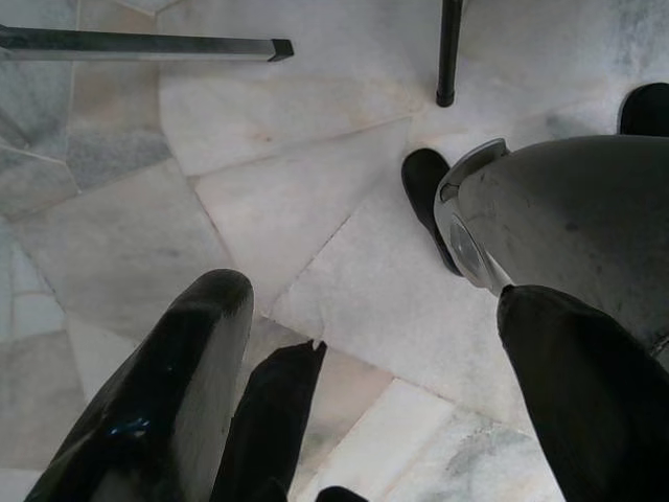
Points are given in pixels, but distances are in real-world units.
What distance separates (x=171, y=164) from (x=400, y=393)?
0.51 meters

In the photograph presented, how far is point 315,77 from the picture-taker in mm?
600

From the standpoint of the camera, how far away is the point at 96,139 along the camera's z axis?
653 millimetres

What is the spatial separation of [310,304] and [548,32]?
502 mm

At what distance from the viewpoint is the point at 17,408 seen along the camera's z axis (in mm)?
774

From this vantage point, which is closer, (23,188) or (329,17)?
(329,17)

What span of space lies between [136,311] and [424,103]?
564 mm

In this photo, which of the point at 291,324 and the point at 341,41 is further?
the point at 291,324

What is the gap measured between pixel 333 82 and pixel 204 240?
30.9 centimetres

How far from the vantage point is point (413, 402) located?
679 millimetres

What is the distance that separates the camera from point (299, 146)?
0.62 metres

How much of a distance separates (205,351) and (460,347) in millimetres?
636

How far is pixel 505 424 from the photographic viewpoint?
670mm

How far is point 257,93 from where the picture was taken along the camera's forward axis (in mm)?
614

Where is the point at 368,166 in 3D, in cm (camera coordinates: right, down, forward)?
(4.3, -11.9, 61.8)

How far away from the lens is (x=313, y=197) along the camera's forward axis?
2.084 ft

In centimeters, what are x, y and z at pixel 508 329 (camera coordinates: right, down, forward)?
(4.0, 1.9, 10.0)

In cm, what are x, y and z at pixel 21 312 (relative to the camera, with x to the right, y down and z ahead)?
(-54.9, 11.0, 73.1)

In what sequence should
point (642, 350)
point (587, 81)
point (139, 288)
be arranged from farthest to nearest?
point (139, 288) → point (587, 81) → point (642, 350)

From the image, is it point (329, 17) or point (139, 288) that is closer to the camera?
point (329, 17)

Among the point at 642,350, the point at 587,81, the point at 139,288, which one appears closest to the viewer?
the point at 642,350

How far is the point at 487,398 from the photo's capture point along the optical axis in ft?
2.18

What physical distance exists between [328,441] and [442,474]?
0.20 metres
